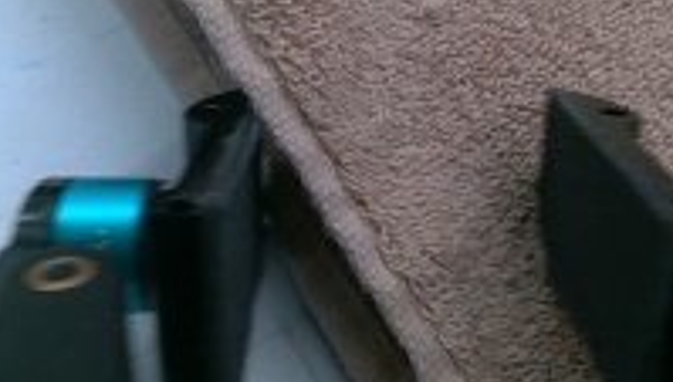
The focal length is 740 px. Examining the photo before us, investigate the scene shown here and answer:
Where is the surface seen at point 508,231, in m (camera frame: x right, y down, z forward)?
(0.021, 0.005, 0.092)

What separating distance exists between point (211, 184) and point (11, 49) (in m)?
0.063

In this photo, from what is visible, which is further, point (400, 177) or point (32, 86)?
point (32, 86)

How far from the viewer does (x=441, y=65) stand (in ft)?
0.319

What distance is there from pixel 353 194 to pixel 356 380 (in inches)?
0.91

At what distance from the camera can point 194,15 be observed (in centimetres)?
9.2

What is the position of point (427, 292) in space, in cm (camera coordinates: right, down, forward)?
(1.1, 1.2, 8.7)

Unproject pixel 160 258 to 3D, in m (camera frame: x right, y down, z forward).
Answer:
(-0.017, 0.006, 0.072)

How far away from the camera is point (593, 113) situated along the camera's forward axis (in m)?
0.087

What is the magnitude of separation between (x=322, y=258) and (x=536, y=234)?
27 mm

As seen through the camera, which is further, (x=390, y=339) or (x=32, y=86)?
(x=32, y=86)

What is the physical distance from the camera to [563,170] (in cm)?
8.8

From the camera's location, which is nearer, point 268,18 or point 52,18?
point 268,18

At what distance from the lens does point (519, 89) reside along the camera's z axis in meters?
0.098

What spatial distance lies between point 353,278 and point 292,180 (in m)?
0.014

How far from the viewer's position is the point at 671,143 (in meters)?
0.099

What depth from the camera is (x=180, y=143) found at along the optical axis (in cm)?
11.0

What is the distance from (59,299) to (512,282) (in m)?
0.052

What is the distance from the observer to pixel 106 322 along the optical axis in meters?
0.064

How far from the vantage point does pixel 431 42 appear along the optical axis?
0.098 metres
